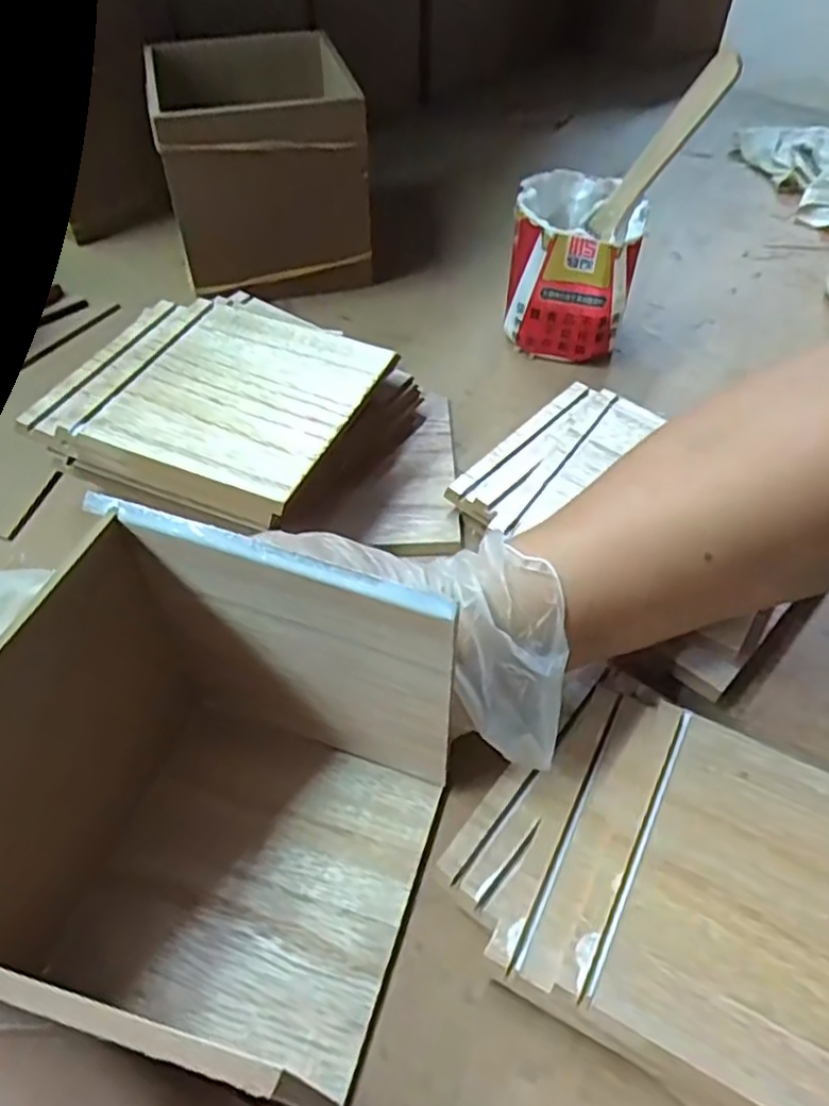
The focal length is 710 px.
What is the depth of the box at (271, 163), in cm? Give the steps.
Edge pixels: (273, 33), (273, 296)
Actual size ≈ 16.2 cm
Size in pixels = 296 − 33 = 263 px
Depth = focal length × actual size / size in pixels = 710 × 16.2 / 263 = 43.7 cm
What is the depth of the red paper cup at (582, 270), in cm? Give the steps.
Edge pixels: (575, 171), (575, 363)
Actual size ≈ 10.8 cm
Size in pixels = 363 − 171 = 192 px
Depth = focal length × actual size / size in pixels = 710 × 10.8 / 192 = 39.9 cm
